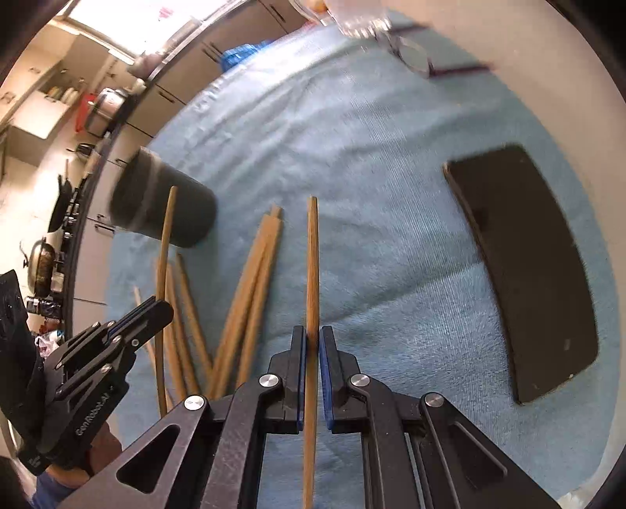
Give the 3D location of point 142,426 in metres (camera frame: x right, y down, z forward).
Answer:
(-0.257, 0.241, 0.243)

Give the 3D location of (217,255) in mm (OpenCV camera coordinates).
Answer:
(-88, -15, 221)

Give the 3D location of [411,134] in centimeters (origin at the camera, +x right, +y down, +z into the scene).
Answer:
(8.1, -10.7, 15.4)

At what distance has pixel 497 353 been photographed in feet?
0.333

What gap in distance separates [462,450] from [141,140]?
5.818 feet

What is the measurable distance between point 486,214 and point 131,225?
275mm

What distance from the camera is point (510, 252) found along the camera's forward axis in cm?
10.3

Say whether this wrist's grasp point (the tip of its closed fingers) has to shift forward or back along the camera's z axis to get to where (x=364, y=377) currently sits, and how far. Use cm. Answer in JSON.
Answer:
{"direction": "back", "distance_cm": 4.5}

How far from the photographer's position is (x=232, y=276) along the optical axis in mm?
205

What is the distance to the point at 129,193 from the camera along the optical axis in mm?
148

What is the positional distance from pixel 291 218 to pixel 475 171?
14.3 centimetres

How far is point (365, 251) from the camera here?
6.12 inches

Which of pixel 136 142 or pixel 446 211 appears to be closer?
pixel 446 211

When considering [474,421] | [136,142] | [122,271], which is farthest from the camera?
[136,142]

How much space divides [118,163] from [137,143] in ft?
0.801

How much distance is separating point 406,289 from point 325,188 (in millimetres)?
97

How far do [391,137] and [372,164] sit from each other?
0.031 meters

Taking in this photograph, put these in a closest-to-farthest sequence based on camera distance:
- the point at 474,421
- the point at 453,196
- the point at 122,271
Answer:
the point at 474,421 → the point at 453,196 → the point at 122,271

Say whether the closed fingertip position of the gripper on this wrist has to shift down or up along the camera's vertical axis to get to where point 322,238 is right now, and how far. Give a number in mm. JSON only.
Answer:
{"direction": "up", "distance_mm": 60}

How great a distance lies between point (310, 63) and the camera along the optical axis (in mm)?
231

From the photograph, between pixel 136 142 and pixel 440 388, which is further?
pixel 136 142

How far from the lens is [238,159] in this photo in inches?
9.44

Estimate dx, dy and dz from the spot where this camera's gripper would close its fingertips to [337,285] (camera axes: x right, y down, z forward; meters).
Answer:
(0.018, -0.026, 0.031)

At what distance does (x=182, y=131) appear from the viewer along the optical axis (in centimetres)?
35.1

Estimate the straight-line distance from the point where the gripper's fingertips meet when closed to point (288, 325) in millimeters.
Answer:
43

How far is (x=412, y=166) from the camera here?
0.150 metres
